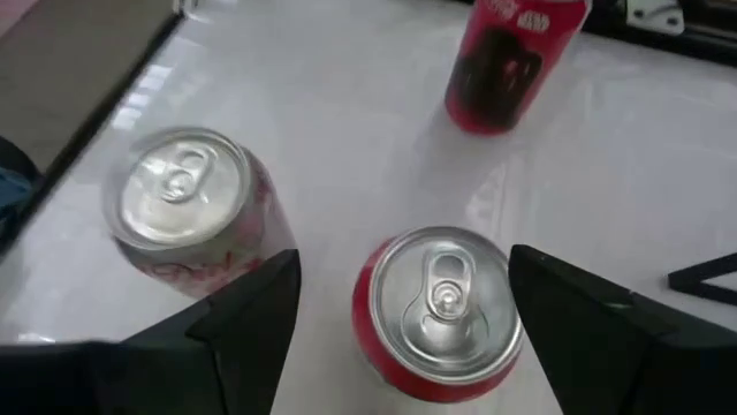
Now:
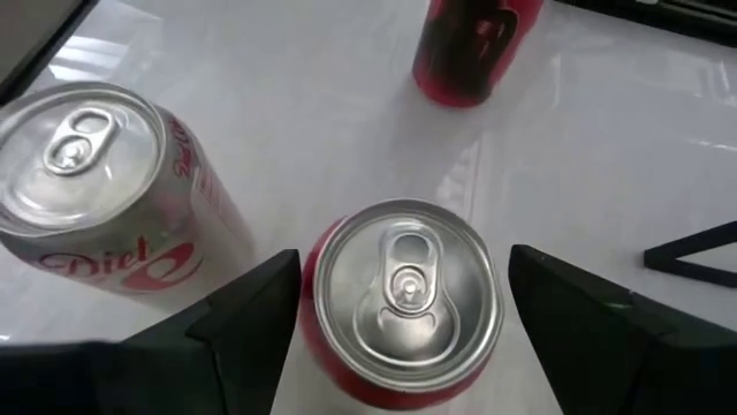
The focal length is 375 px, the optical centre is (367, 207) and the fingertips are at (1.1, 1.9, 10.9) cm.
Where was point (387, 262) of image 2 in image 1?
[429, 277]
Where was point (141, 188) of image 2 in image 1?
[230, 214]
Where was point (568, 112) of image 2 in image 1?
[592, 137]
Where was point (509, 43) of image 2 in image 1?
[534, 80]
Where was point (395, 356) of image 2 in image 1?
[436, 355]
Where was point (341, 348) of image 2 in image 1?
[392, 348]
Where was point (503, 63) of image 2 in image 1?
[528, 98]
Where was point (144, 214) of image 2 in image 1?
[231, 236]
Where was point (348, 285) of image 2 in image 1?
[396, 295]
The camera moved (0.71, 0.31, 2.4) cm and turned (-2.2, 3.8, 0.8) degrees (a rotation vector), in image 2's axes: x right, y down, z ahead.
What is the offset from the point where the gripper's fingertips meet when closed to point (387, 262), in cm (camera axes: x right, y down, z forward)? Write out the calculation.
In image 1: (429, 277)
Lens distortion: small
With the camera's turn undone = (429, 277) rotated by (2.2, -3.8, -0.8) degrees = (404, 261)
Shift in x = 404 - 387 = 17 px
Pixels from centre = 404 - 367 = 37 px
Depth = (focal length * move right - pixels from centre * move ahead) / shift = (375 * 0.71 - 37 * 2.4) / 17 = (266.25 - 88.8) / 17 = 177.45 / 17 = 10.4 cm
Right of the camera = (x - centre x) * depth / focal length = (387 - 367) * 10.4 / 375 = 0.6 cm
Down from the camera = (y - centre y) * depth / focal length = (262 - 207) * 10.4 / 375 = 1.5 cm
From the fingertips = (right, down, depth) - fingertips = (0.6, 1.5, 10.4) - (1.1, 1.9, 10.9) = (-0.5, -0.4, -0.5) cm
If I closed now, would that point be between the fingertips? yes
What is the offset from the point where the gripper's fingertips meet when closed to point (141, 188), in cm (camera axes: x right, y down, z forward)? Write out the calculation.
In image 1: (230, 214)
Lens distortion: small
With the camera's turn undone = (230, 214) rotated by (2.2, -3.8, -0.8) degrees = (201, 202)
Shift in x = 201 - 141 = 60 px
Pixels from centre = 201 - 367 = -166 px
Depth = (focal length * move right - pixels from centre * move ahead) / shift = (375 * 0.71 - (-166) * 2.4) / 60 = (266.25 - (-398.4)) / 60 = 664.65 / 60 = 11.1 cm
Right of the camera = (x - centre x) * depth / focal length = (141 - 367) * 11.1 / 375 = -6.7 cm
Down from the camera = (y - centre y) * depth / focal length = (188 - 207) * 11.1 / 375 = -0.6 cm
From the fingertips = (right, down, depth) - fingertips = (-6.7, -0.6, 11.1) - (1.1, 1.9, 10.9) = (-7.8, -2.5, 0.2) cm
If I closed now, would that point be between the fingertips? no
